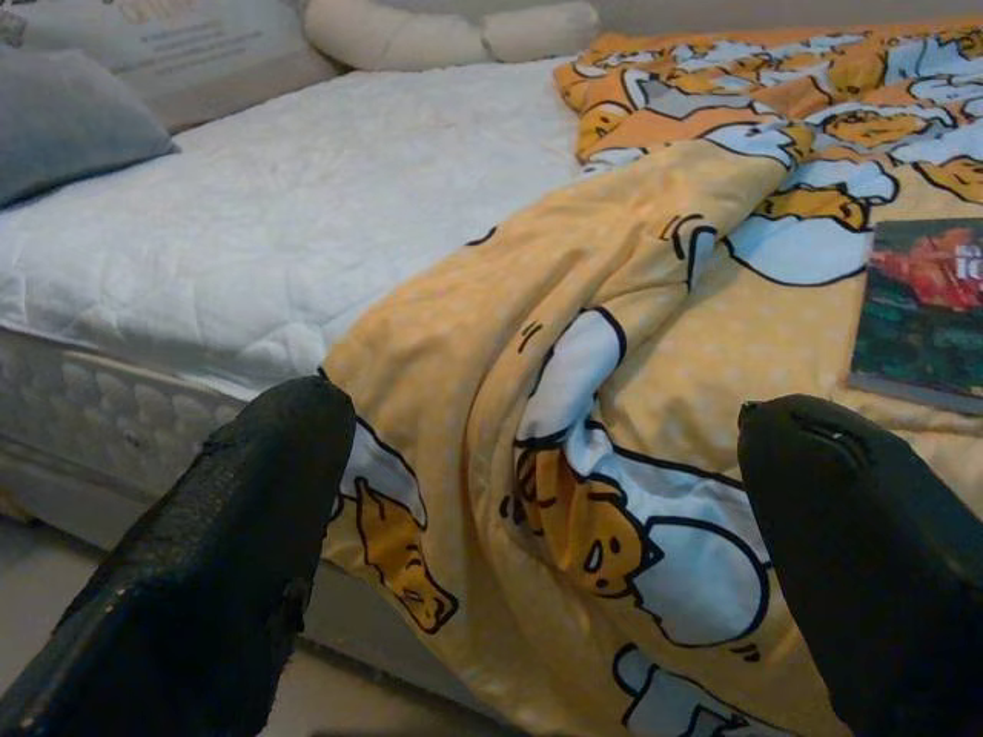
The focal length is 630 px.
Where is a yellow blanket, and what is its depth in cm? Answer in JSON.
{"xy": [544, 505], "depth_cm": 44.4}
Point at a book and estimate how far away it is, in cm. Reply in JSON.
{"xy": [919, 329], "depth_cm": 40.5}
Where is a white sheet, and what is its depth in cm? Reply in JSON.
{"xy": [212, 264], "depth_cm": 69.2}
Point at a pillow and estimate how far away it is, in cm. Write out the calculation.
Position in the image: (72, 123)
Edges: (47, 52), (87, 175)
Size in pixels = √((87 − 47)² + (175 − 52)²) = 129 px
Physical size ≈ 21.0 cm
Depth = focal length × physical size ÷ size in pixels = 630 × 21.0 ÷ 129 = 102.6 cm
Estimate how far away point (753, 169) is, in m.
0.531
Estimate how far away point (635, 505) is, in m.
0.414
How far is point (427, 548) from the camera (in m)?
0.521
